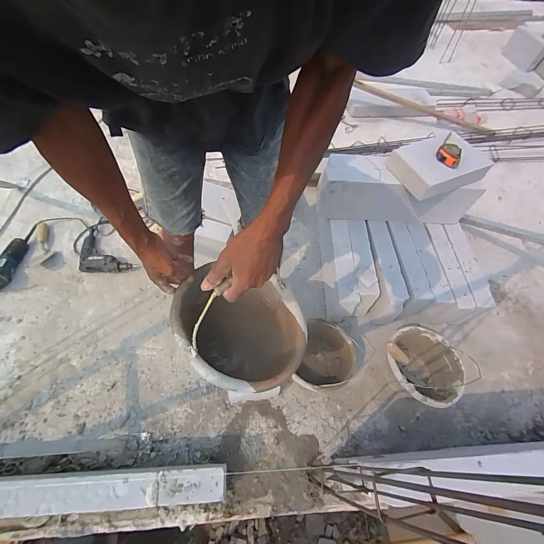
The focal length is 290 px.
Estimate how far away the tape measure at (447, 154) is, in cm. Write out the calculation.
Opposite edges: (435, 155), (461, 155)
Real span ≈ 9.0 cm
Span in pixels = 461 − 435 = 26 px
Depth = focal length × real span / span in pixels = 290 × 9.0 / 26 = 100.4 cm
